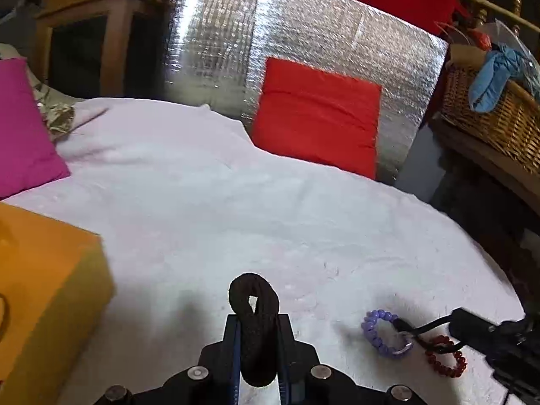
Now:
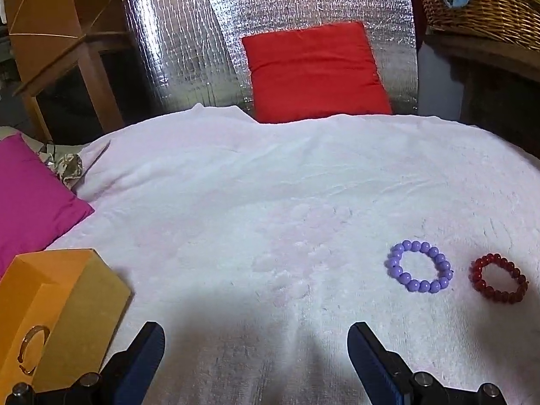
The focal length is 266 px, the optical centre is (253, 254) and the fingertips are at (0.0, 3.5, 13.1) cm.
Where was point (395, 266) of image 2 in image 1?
[371, 330]
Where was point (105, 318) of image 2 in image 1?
[85, 312]
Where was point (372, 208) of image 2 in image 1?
[355, 272]
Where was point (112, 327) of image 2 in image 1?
[90, 322]
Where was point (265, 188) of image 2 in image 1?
[258, 219]
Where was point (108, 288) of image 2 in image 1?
[99, 282]
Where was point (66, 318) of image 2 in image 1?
[56, 305]
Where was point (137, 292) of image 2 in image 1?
[117, 290]
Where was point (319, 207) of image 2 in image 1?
[310, 257]
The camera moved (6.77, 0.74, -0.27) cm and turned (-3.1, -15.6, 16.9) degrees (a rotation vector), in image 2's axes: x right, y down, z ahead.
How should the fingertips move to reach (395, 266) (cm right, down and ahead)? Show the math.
In image 1: (371, 330)
Lens distortion: large, but it has little effect on this depth
With the camera's turn undone = (371, 330) rotated by (3.1, 15.6, -16.9) degrees = (489, 272)
Parallax in x = 489 - 395 = 94 px
Pixels from centre = 489 - 253 = 236 px
Depth = (focal length × move right - pixels from centre × move ahead) / parallax = (266 × 6.77 - 236 × (-0.27)) / 94 = (1800.82 - (-63.72)) / 94 = 1864.54 / 94 = 19.8 cm
Right of the camera ≈ 11.8 cm
Down from the camera ≈ 1.0 cm
From the fingertips = (right, down, depth) - fingertips = (11.8, 1.0, 19.8) - (0.0, 3.5, 13.1) = (11.8, -2.5, 6.7) cm
Between the fingers? no
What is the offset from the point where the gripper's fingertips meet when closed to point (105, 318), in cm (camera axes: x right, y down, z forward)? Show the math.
In image 1: (85, 312)
Lens distortion: large, but it has little effect on this depth
With the camera's turn undone = (85, 312) rotated by (3.1, 15.6, -16.9) degrees = (192, 322)
Parallax in x = 192 - 105 = 87 px
Pixels from centre = 192 - 253 = -61 px
Depth = (focal length × move right - pixels from centre × move ahead) / parallax = (266 × 6.77 - (-61) × (-0.27)) / 87 = (1800.82 - 16.47) / 87 = 1784.35 / 87 = 20.5 cm
Right of the camera ≈ -13.2 cm
Down from the camera ≈ 5.7 cm
From the fingertips = (right, down, depth) - fingertips = (-13.2, 5.7, 20.5) - (0.0, 3.5, 13.1) = (-13.2, 2.2, 7.4) cm
Between the fingers? no
